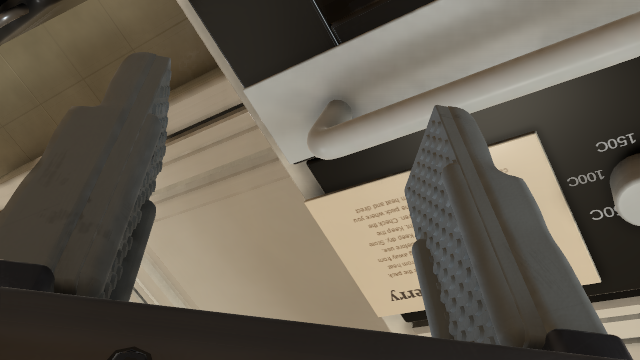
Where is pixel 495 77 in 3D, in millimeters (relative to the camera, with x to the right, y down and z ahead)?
(63, -37, 213)

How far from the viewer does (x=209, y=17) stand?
28.7 cm

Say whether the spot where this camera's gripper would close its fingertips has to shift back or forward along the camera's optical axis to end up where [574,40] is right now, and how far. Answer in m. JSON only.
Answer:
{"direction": "forward", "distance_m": 0.046}

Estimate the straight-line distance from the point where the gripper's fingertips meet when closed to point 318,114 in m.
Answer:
0.14

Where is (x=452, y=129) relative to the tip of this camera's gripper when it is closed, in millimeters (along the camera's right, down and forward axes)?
(37, 1, -13)

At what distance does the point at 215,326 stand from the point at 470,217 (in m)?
0.06

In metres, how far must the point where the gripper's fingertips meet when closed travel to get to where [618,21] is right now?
0.12

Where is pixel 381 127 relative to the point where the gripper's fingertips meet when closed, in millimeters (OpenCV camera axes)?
(31, -8, 85)

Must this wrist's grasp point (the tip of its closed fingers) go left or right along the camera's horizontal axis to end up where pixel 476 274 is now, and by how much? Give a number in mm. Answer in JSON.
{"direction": "right", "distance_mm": 33}

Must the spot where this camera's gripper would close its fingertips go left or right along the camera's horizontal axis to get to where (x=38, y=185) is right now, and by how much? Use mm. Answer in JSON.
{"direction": "left", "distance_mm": 38}

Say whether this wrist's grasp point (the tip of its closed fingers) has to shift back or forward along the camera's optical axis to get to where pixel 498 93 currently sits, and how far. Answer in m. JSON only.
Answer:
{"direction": "forward", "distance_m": 0.061}

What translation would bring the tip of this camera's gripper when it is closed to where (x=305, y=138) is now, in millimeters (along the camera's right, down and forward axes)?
(-2, -8, 154)

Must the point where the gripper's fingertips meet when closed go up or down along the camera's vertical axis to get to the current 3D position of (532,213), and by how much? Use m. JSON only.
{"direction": "down", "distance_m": 0.020}

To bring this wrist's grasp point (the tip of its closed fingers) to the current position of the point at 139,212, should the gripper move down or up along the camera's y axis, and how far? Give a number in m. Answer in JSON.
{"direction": "down", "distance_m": 0.020}

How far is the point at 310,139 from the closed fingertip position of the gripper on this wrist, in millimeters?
109

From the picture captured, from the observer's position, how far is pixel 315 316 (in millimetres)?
802

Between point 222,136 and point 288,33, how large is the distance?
1.345ft

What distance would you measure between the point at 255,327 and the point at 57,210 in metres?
0.04

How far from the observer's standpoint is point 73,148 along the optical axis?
0.10 meters

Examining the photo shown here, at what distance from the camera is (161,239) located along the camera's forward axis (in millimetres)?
818
